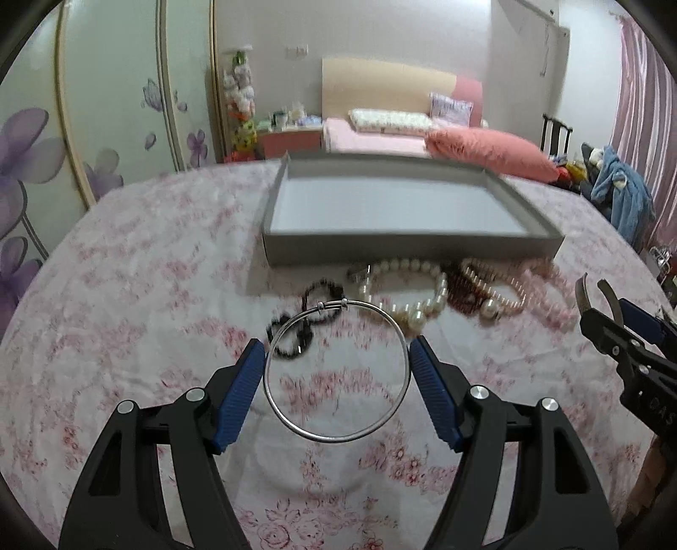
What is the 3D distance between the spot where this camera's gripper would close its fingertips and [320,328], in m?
0.05

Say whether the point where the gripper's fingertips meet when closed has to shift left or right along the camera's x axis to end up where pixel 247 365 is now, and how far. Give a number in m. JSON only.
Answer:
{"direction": "left", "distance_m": 0.034}

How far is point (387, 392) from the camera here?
142mm

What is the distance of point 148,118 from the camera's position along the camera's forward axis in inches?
34.34

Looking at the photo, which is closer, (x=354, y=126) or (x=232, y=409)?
(x=232, y=409)

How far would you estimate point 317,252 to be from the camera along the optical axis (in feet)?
0.68

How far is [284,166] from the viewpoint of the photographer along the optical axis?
324 mm

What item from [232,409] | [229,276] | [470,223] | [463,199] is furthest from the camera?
[463,199]

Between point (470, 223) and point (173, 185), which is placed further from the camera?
point (173, 185)

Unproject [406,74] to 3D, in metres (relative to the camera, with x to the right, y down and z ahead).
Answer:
(0.579, -1.673, 1.644)

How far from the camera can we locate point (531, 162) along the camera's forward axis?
1009mm

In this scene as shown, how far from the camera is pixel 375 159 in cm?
35.4

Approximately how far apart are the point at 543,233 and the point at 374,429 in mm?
312

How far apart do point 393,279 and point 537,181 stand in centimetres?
147.6

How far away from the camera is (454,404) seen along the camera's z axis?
0.221 feet

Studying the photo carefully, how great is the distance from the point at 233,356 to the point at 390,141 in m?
1.69

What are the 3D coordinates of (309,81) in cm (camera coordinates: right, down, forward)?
(-22.4, -158.8, 169.9)

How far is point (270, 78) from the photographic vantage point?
163.9 cm

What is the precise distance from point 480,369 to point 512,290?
9.9cm

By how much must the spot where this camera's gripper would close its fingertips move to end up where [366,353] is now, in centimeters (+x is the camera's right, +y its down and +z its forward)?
(1.9, 1.6, 3.1)

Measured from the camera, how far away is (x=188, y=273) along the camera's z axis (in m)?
0.21

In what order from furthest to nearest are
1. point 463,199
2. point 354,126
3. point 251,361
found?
1. point 354,126
2. point 463,199
3. point 251,361

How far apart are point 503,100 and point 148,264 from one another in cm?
301.7

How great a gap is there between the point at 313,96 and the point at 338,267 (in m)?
2.17

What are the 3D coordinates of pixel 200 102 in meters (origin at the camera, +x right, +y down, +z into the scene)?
(-0.986, -1.242, 1.383)

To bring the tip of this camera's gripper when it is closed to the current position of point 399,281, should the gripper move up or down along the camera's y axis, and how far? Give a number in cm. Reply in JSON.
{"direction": "up", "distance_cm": 2.9}

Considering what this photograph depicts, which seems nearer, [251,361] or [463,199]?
[251,361]
